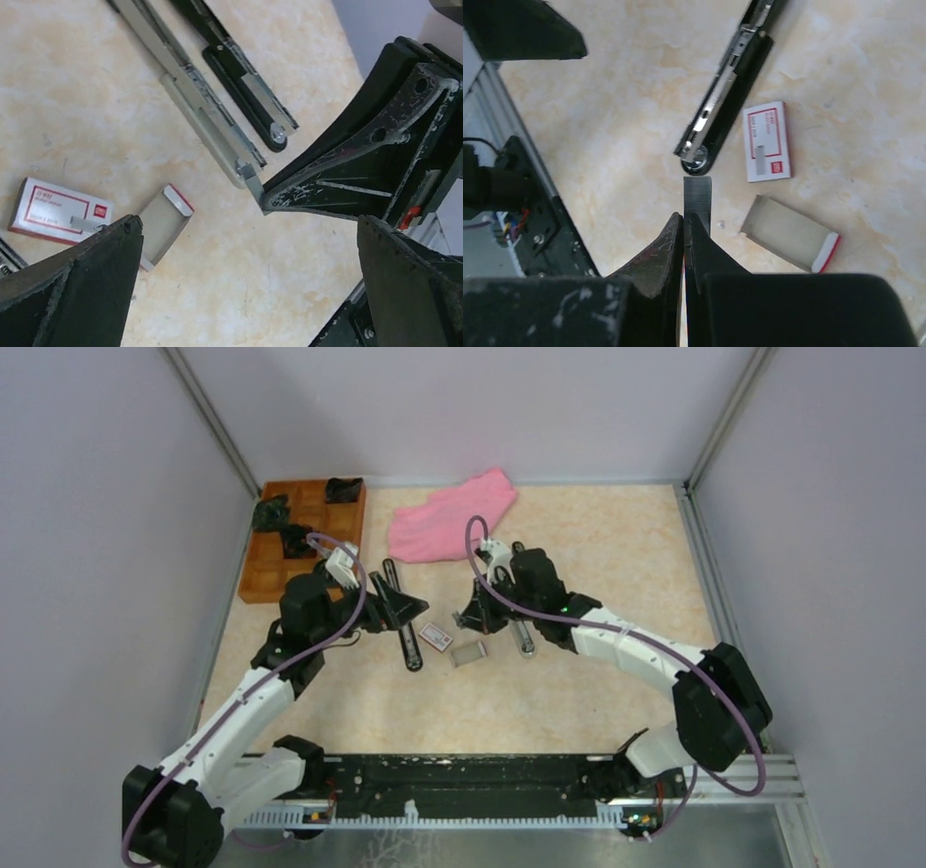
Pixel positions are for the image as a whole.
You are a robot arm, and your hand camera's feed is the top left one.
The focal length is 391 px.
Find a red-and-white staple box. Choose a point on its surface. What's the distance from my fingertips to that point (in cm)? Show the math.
Where the fingertips would meet: pixel (248, 225), depth: about 14.9 cm
Red-and-white staple box: pixel (59, 210), depth: about 28.8 cm
Forward = object depth - fingertip depth = 28.8 - 14.9 = 13.9 cm
Right of the fingertips: about -14.1 cm
Down from the fingertips: about 0.7 cm
Total distance = sqrt(forward^2 + right^2 + down^2) = sqrt(13.9^2 + (-14.1)^2 + 0.7^2) = 19.8 cm
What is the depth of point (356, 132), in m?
0.228
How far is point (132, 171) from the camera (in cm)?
35.3
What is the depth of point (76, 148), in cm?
32.2
